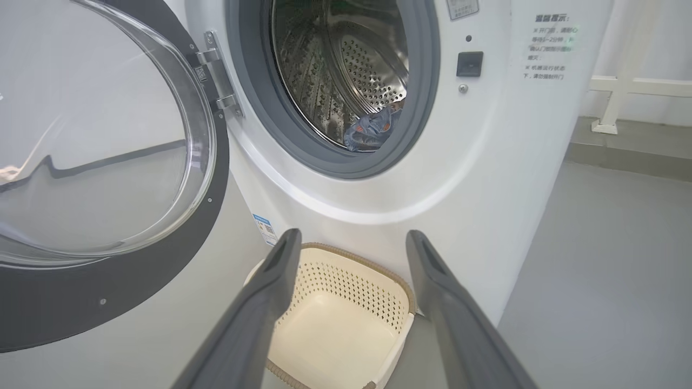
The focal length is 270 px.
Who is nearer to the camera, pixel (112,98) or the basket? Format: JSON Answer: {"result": "pixel (112,98)"}
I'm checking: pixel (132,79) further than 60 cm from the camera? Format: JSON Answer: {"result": false}
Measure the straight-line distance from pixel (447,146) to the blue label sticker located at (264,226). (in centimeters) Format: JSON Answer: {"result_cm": 50.5}
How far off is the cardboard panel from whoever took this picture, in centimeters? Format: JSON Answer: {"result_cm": null}
